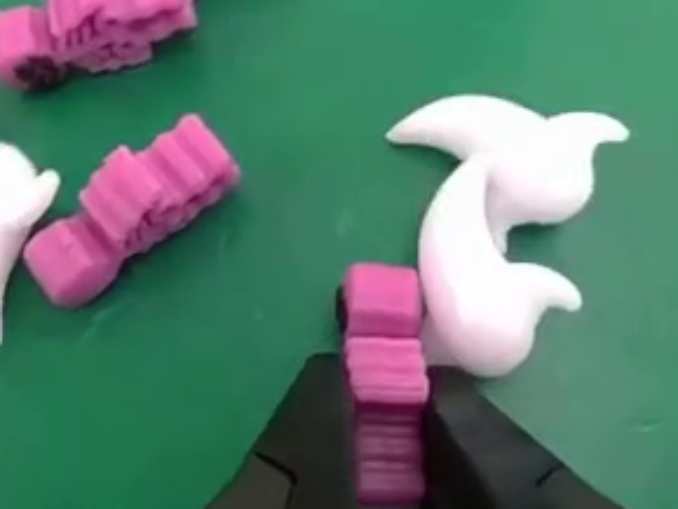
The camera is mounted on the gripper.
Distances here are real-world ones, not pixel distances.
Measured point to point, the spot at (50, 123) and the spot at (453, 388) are 7.9 centimeters apart.
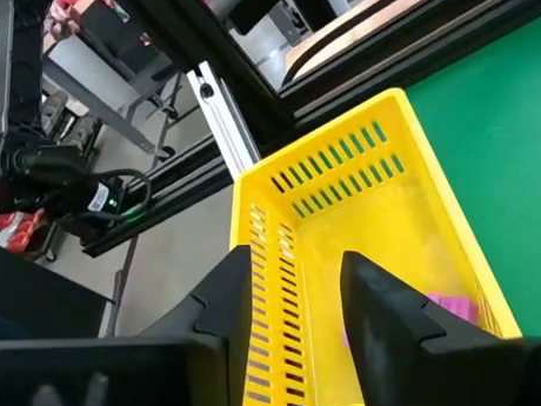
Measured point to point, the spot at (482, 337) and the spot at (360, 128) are 16.1 centimeters apart.
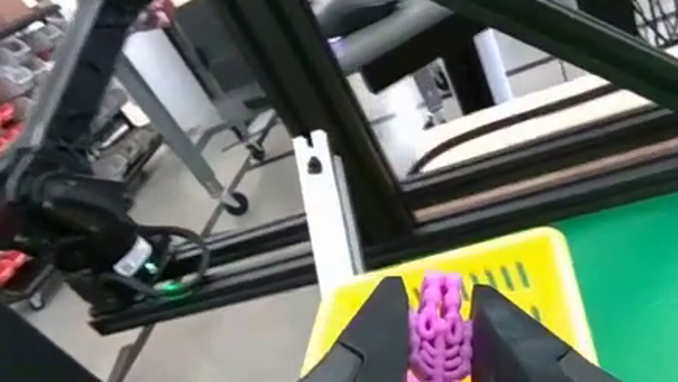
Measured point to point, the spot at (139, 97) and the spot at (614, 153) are 214.2 centimeters apart.
